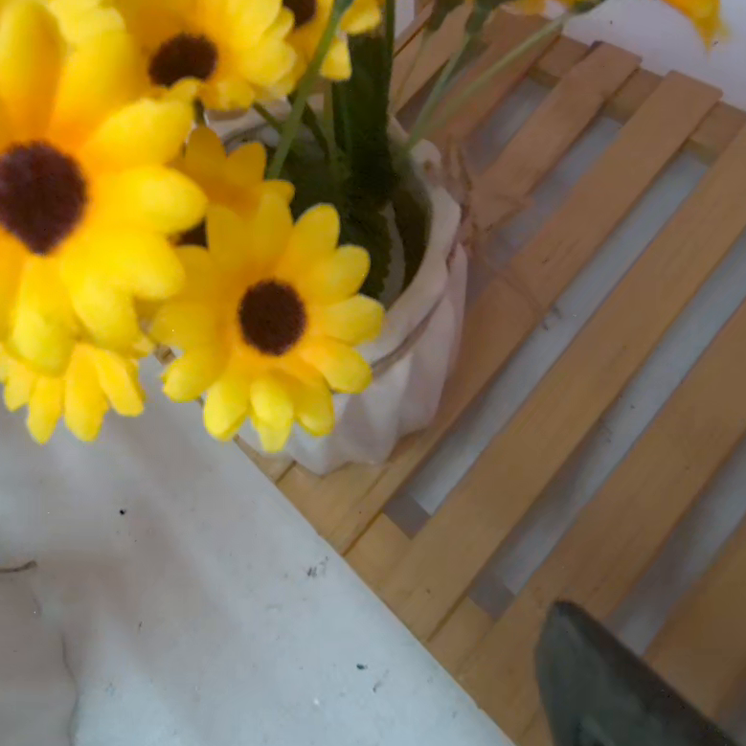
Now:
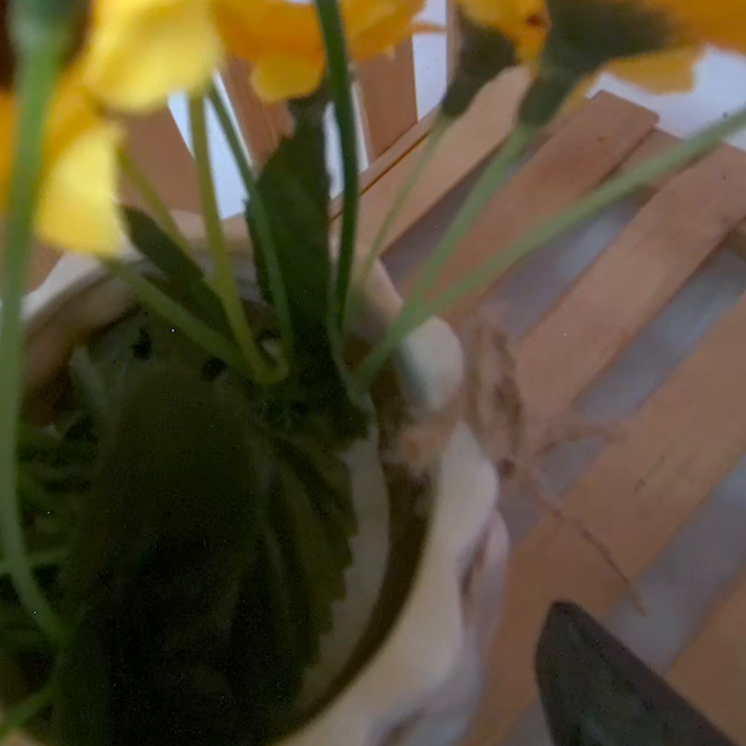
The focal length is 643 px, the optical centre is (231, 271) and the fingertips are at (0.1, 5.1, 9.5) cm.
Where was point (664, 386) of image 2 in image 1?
[561, 202]
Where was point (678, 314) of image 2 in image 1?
[570, 157]
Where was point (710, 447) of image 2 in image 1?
[587, 235]
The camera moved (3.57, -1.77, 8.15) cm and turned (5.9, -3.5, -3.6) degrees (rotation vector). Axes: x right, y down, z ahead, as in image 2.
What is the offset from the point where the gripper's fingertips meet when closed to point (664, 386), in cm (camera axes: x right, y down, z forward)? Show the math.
In image 1: (561, 202)
Lens distortion: small, but non-square pixels can throw off triangulation
Estimated depth ≈ 16.1 cm
Right of the camera ≈ 10.9 cm
Down from the camera ≈ 2.7 cm
Offset = (right, down, depth) − fingertips = (10.9, 2.7, 16.1) − (0.1, 5.1, 9.5) = (10.8, -2.4, 6.6) cm
Would the fingertips close on that exact spot? no
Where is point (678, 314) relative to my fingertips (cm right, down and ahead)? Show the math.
In image 1: (570, 157)
Lens distortion: small, but non-square pixels can throw off triangulation
Estimated depth ≈ 16.8 cm
Right of the camera = (x − centre x) × depth ÷ focal length = (678 − 231) × 16.8 ÷ 643 = 11.7 cm
Down from the camera = (y − centre y) × depth ÷ focal length = (314 − 271) × 16.8 ÷ 643 = 1.1 cm
Offset = (right, down, depth) − fingertips = (11.7, 1.1, 16.8) − (0.1, 5.1, 9.5) = (11.6, -4.0, 7.3) cm
Would the fingertips close on that exact spot? no
